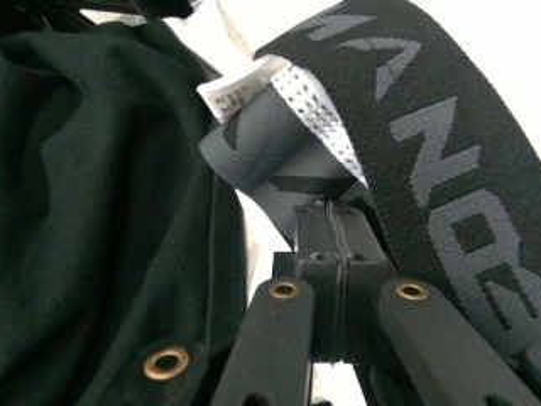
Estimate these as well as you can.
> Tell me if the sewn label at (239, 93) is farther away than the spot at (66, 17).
No
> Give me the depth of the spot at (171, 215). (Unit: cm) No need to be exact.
21 centimetres
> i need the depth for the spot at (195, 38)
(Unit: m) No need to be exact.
0.28 metres
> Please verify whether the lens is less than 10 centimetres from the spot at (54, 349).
No
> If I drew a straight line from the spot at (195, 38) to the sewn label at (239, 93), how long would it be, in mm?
192 millimetres
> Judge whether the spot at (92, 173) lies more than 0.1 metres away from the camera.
Yes
